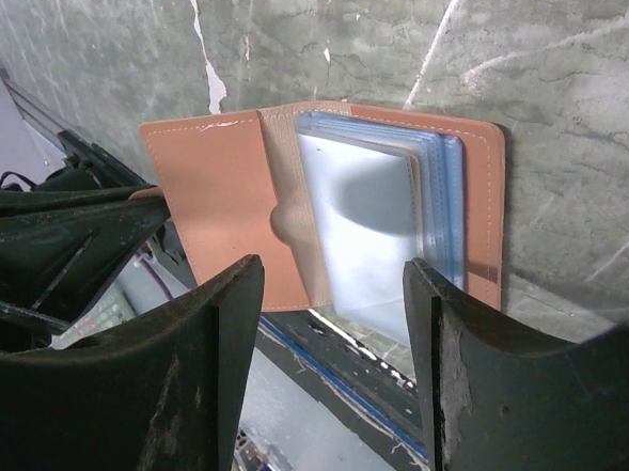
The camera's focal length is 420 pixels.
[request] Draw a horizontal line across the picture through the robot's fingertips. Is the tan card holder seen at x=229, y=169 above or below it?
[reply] above
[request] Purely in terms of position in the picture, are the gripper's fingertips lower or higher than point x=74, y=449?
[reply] higher
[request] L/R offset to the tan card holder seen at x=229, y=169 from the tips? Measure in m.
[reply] 0.049 left
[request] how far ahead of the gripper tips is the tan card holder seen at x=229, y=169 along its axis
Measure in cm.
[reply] 4.7
